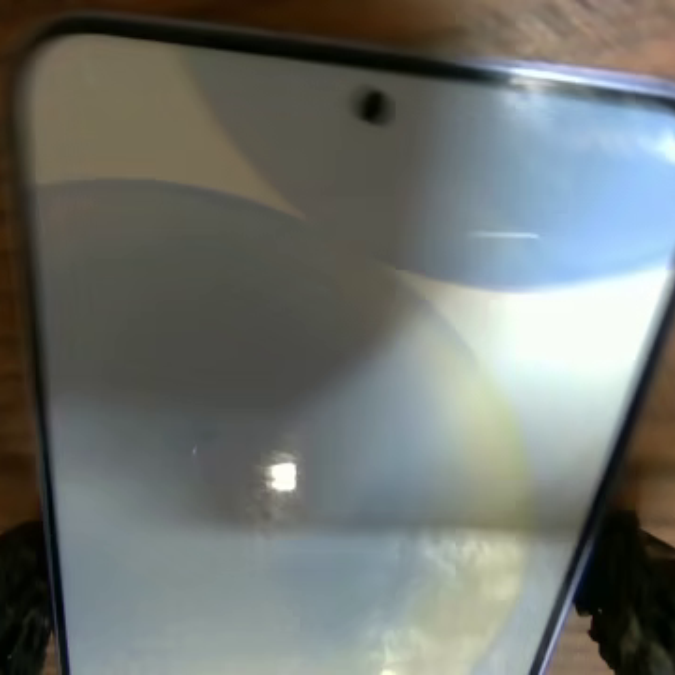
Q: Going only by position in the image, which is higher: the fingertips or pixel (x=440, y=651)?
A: the fingertips
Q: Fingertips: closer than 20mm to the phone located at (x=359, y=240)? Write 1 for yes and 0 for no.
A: 0
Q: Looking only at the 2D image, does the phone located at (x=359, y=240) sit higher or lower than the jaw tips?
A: higher
